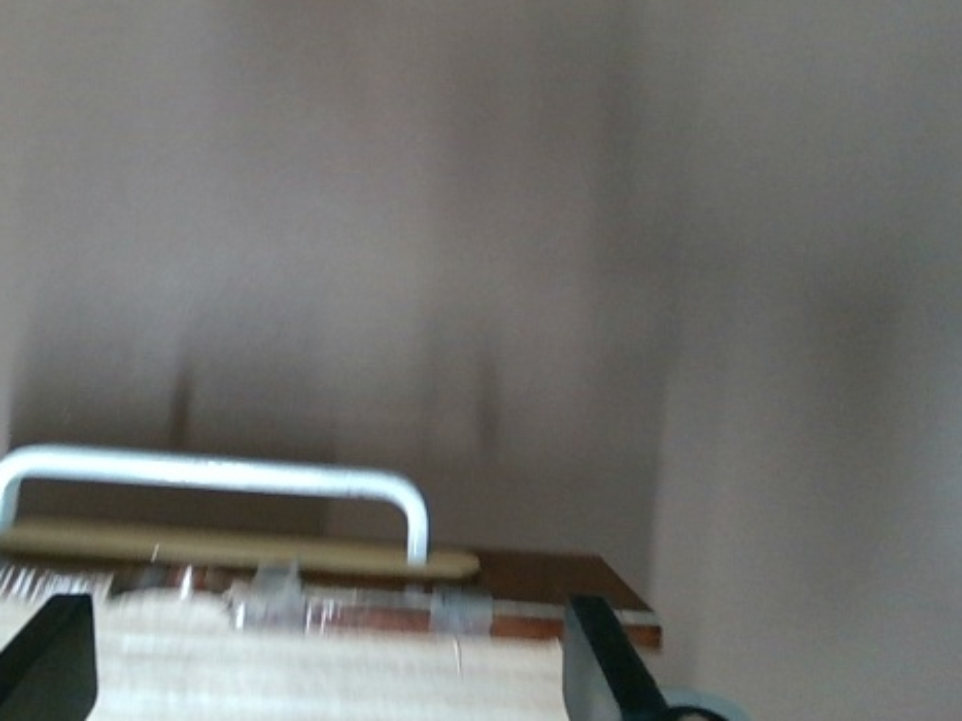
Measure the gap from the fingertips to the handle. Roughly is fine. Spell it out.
two hundred thirty-eight millimetres
